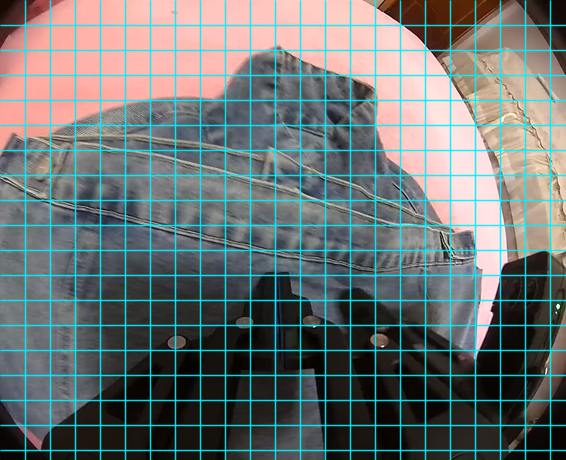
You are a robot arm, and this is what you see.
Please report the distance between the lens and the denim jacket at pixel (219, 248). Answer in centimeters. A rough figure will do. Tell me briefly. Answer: It's 12 cm away.
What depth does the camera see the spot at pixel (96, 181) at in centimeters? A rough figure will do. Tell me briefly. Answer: Its depth is about 10 cm.
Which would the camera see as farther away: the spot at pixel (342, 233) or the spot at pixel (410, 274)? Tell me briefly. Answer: Probably the spot at pixel (410, 274).
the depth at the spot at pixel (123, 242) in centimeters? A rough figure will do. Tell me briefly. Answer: It's 11 cm away.
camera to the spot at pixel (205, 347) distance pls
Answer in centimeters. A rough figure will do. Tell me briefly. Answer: 7 cm.
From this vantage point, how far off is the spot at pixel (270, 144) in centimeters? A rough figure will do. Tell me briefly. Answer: That's 14 cm.
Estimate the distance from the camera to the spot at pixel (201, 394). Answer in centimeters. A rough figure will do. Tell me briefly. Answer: I'd estimate 4 cm.
